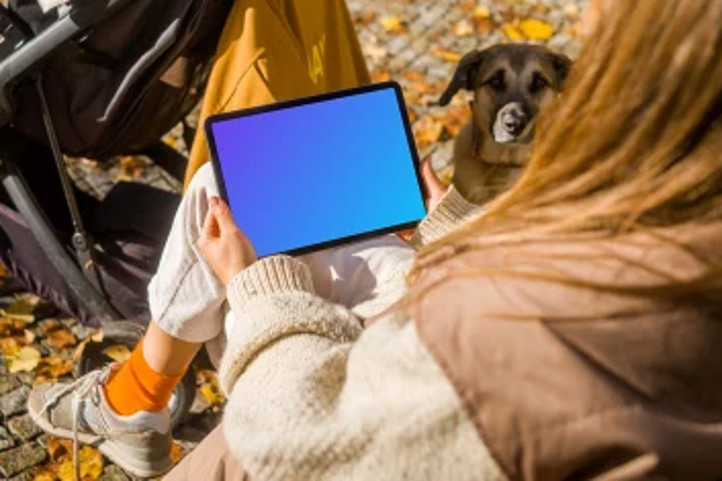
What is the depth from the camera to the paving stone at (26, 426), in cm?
309.4
